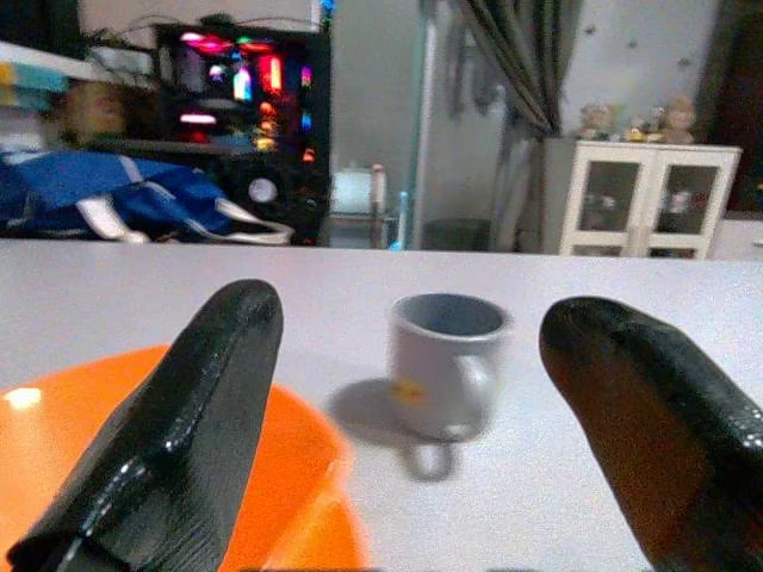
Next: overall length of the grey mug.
roughly 11 cm

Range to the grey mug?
roughly 30 cm

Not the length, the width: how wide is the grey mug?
roughly 7 cm

